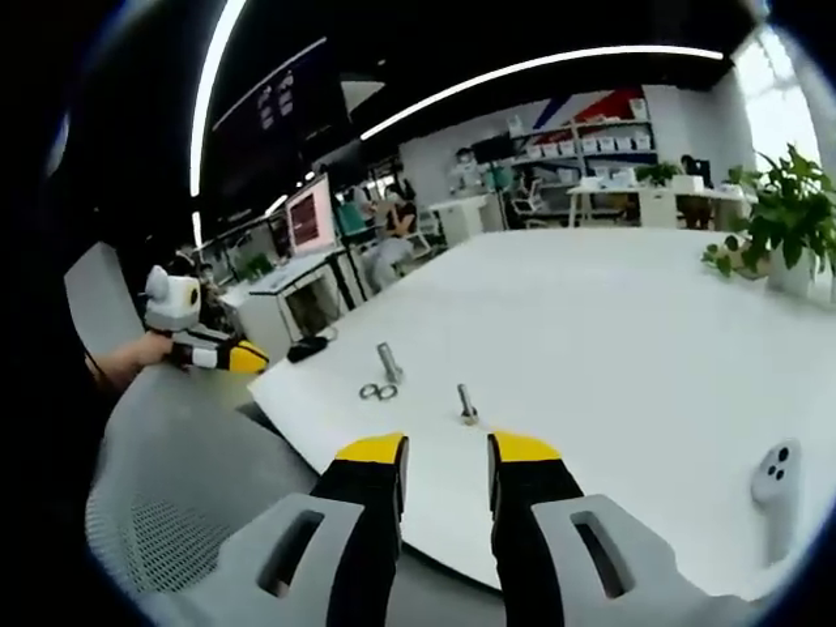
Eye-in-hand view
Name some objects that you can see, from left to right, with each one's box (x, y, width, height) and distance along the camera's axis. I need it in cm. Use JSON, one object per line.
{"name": "white desk", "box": [221, 248, 143, 114], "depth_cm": 180.7}
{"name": "computer monitor", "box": [287, 175, 49, 80], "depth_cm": 84.4}
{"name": "metal bolt", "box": [378, 342, 26, 43], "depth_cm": 43.4}
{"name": "metal ring", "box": [378, 384, 20, 17], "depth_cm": 41.9}
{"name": "white office chair", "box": [417, 210, 23, 26], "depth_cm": 397.2}
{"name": "white desk", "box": [426, 195, 78, 53], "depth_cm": 362.4}
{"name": "metal bolt", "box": [457, 384, 21, 42], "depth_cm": 31.6}
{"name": "computer monitor", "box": [470, 133, 46, 30], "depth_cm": 360.9}
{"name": "white office chair", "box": [512, 179, 41, 50], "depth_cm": 444.7}

